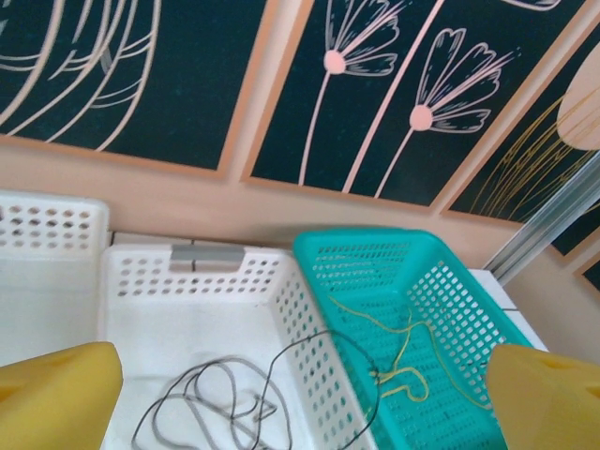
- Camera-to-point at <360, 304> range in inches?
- 21.3 inches
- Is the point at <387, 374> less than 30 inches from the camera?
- yes
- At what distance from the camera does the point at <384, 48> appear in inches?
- 15.8 inches
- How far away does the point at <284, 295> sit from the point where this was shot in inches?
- 17.6 inches
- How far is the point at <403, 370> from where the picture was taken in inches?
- 18.6 inches
